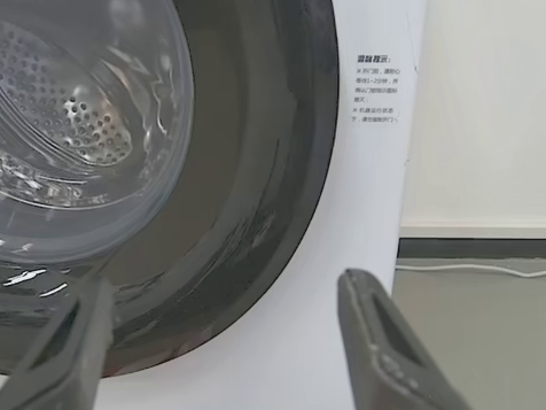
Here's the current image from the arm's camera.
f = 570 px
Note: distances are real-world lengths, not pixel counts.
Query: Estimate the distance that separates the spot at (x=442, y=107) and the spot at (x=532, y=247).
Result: 12 inches.
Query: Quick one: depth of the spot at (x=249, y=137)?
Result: 14 inches.
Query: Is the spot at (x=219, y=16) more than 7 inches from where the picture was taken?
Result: Yep.
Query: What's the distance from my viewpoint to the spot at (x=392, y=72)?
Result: 15 inches.
